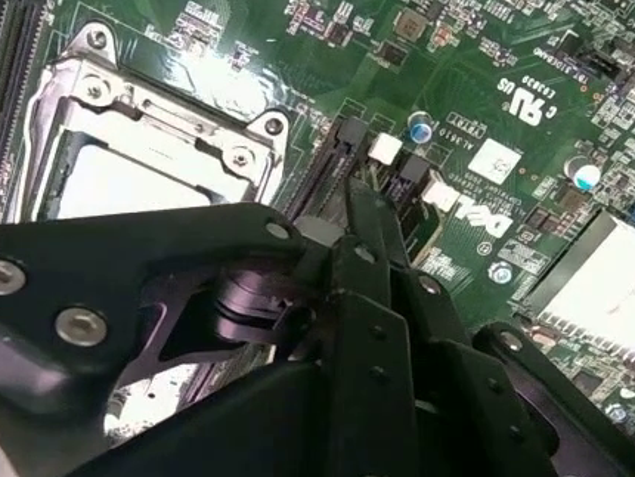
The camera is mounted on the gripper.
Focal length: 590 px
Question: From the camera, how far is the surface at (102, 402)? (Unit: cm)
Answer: 7.3 cm.

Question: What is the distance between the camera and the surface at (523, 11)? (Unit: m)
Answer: 0.162 m.

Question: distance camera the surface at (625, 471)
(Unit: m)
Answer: 0.097 m.

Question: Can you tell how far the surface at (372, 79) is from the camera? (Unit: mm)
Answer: 172 mm.

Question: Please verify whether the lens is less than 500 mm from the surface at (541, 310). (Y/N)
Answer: Y.

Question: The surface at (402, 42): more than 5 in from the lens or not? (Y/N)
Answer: Y.

